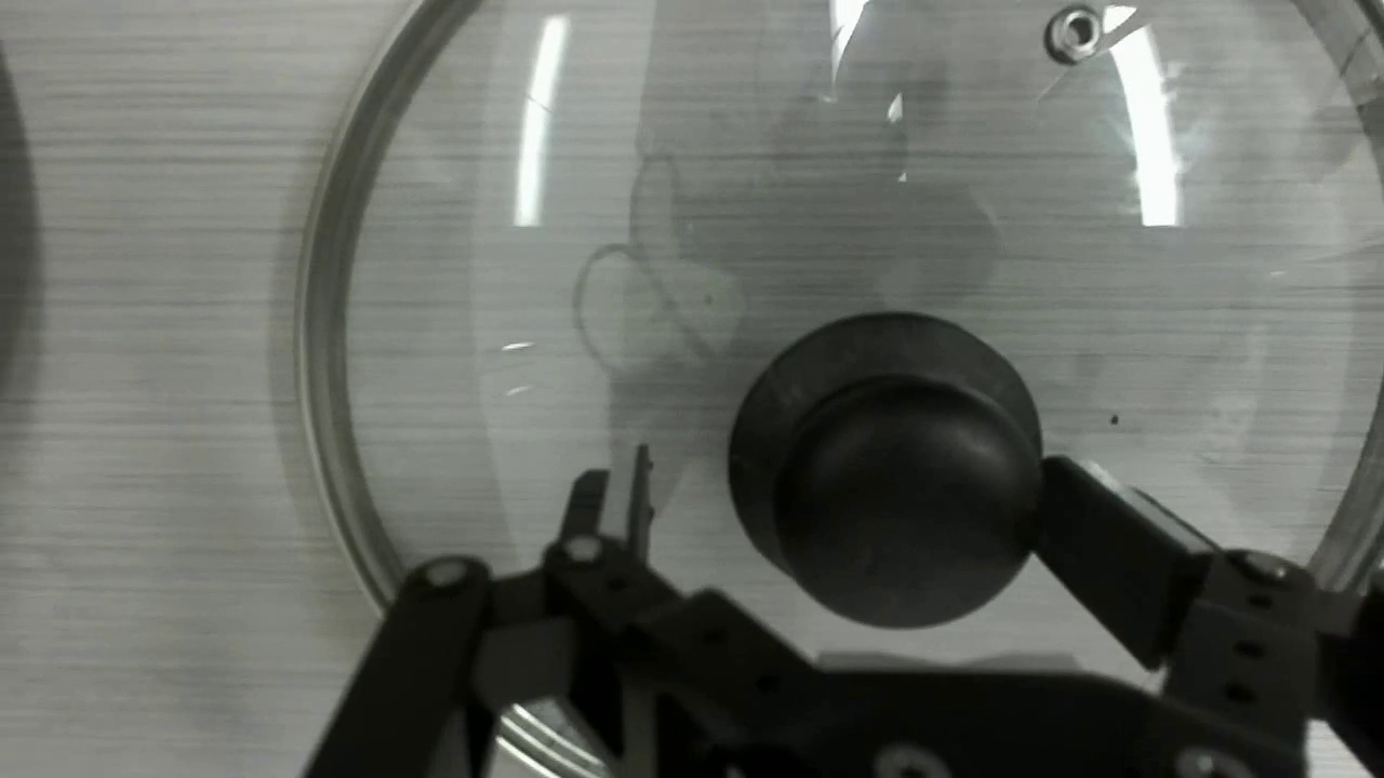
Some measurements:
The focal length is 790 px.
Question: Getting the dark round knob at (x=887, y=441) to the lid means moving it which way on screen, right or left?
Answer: left

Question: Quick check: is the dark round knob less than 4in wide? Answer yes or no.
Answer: yes

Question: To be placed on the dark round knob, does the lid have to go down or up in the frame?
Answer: down

